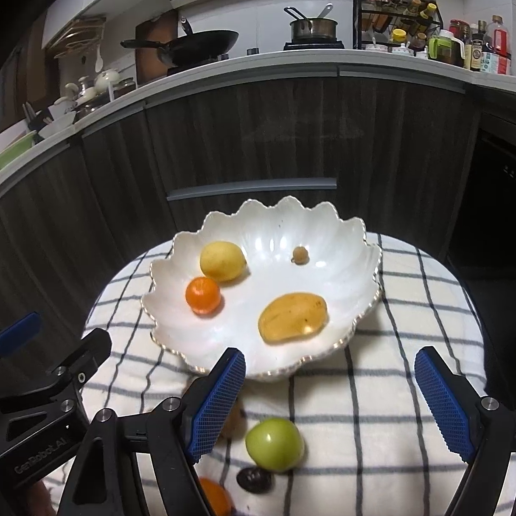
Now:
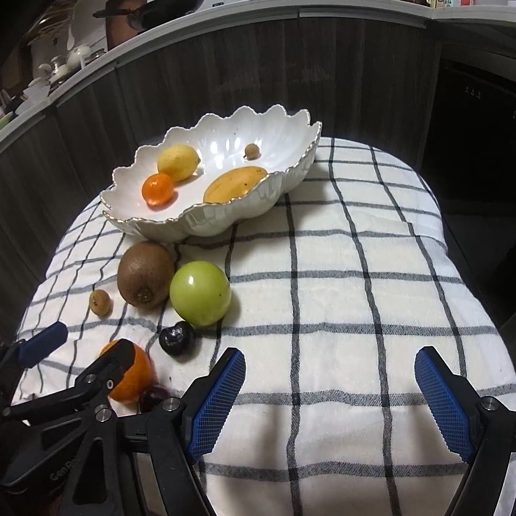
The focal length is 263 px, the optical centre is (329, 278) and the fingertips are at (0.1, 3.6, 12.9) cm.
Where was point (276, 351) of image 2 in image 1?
[343, 489]
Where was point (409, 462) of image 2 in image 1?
out of view
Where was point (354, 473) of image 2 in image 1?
out of view
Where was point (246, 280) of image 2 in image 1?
[311, 421]
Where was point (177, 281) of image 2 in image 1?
[255, 437]
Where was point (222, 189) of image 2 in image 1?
[280, 322]
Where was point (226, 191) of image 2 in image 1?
[285, 325]
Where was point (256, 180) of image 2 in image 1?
[318, 318]
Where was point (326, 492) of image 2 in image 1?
out of view
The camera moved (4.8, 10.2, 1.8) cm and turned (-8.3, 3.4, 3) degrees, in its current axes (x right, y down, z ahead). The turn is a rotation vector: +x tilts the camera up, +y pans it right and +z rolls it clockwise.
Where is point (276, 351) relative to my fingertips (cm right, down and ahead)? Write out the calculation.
Match in image 1: (343, 489)
Lens distortion: too large to triangulate
Estimated depth ~ 17.9 cm
Right of the camera ~ -3.8 cm
Down from the camera ~ 5.1 cm
From the fingertips = (right, down, depth) - fingertips = (-3.8, 5.1, 17.9) - (0.1, 3.6, 12.9) = (-3.9, 1.5, 5.0) cm
Between the fingers? no
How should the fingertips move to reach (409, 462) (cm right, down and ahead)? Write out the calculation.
Match in image 1: out of view, so can't triangulate
Estimated depth ~ 12.8 cm
Right of the camera ~ 5.0 cm
Down from the camera ~ 11.4 cm
From the fingertips = (right, down, depth) - fingertips = (5.0, 11.4, 12.8) - (0.1, 3.6, 12.9) = (4.9, 7.8, -0.1) cm
Between the fingers? no
